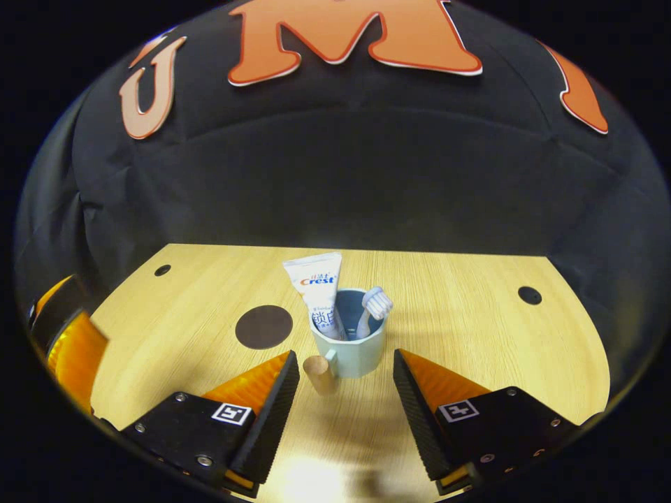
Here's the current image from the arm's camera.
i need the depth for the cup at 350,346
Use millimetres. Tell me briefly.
Estimated at 172 millimetres.
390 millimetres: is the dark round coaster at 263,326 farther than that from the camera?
no
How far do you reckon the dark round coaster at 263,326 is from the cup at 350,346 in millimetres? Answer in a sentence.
It's about 176 millimetres.
